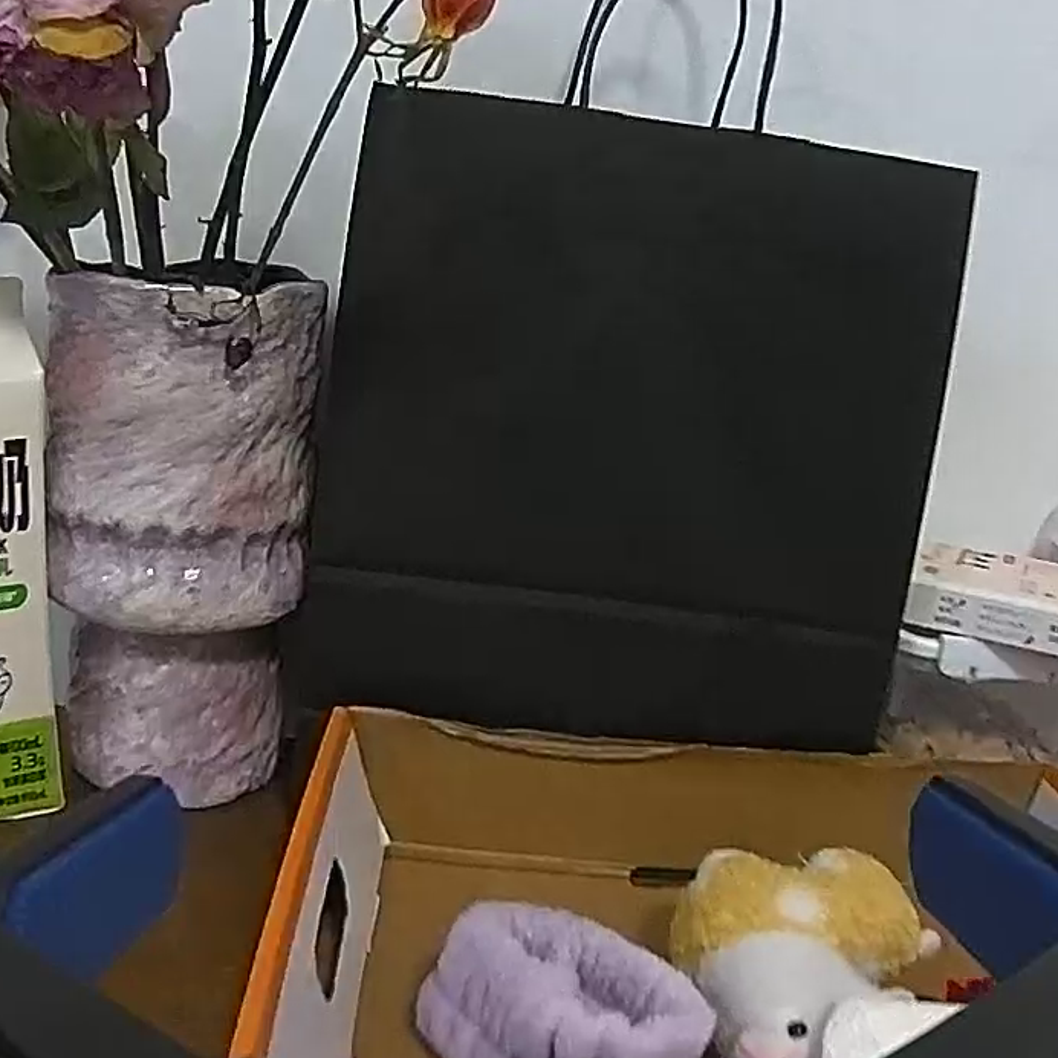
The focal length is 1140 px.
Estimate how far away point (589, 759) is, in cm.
47.2
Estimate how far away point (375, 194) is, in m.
0.437
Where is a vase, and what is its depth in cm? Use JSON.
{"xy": [175, 392], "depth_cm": 43.1}
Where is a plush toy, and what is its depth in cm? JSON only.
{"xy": [778, 944], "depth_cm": 36.6}
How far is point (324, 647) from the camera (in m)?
0.474
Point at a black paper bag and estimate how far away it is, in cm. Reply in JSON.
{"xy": [633, 386], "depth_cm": 45.4}
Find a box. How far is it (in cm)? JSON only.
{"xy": [421, 820], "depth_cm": 47.8}
